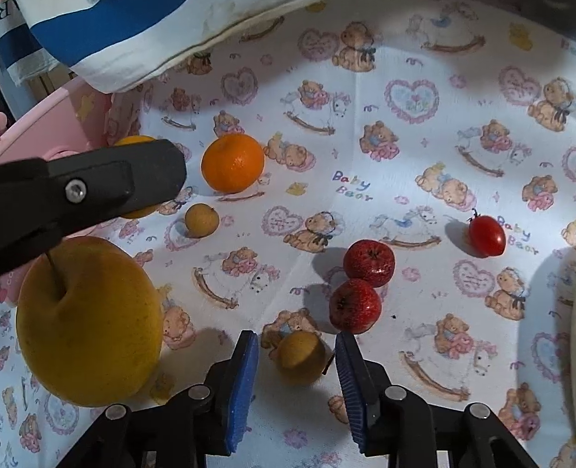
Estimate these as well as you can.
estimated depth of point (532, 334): 4 inches
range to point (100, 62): 6 inches
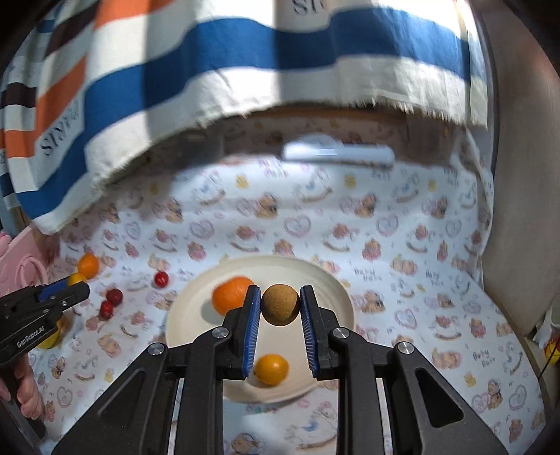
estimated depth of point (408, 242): 11 inches
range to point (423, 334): 7 inches
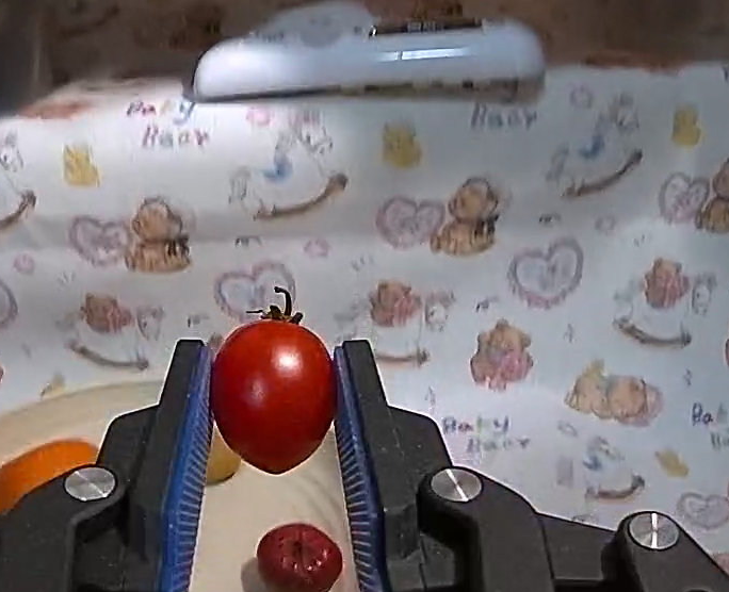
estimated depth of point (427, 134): 10 inches
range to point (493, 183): 10 inches
